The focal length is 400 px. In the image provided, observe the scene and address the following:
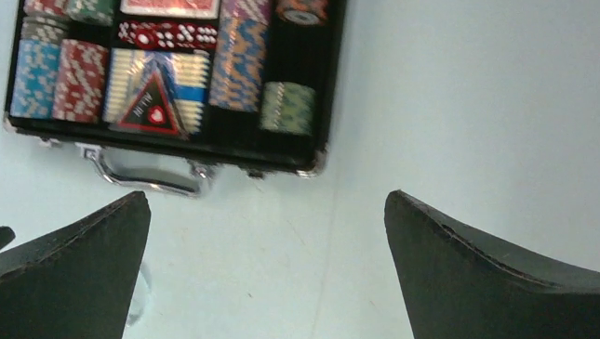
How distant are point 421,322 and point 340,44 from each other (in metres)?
0.24

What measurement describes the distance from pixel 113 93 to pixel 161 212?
113mm

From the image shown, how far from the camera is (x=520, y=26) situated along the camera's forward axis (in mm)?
312

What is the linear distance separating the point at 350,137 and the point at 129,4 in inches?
8.77

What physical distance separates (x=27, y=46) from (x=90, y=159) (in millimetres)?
112

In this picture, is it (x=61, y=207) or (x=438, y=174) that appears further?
(x=61, y=207)

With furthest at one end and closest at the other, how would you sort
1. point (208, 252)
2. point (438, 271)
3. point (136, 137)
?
point (208, 252), point (136, 137), point (438, 271)

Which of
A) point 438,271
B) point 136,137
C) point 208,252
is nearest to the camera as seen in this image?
point 438,271

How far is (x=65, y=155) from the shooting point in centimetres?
37.1

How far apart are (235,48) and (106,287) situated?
225 millimetres

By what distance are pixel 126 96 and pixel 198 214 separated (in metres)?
0.12

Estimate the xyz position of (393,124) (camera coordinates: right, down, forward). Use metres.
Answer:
(0.073, -0.036, 0.326)

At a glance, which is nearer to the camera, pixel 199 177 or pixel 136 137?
pixel 136 137

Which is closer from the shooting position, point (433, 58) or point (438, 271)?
point (438, 271)

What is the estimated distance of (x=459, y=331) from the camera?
0.316ft

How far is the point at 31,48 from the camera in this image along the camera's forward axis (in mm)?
323

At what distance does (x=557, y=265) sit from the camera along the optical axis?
0.09 m

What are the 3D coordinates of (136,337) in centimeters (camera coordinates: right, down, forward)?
(-15.0, 15.4, 36.0)

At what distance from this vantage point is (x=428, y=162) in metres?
0.32

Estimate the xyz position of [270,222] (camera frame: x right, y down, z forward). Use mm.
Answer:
(-26, 45, 341)

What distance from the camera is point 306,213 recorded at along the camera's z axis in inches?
13.27

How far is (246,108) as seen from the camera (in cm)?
30.1

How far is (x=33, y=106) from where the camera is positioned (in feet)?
1.07
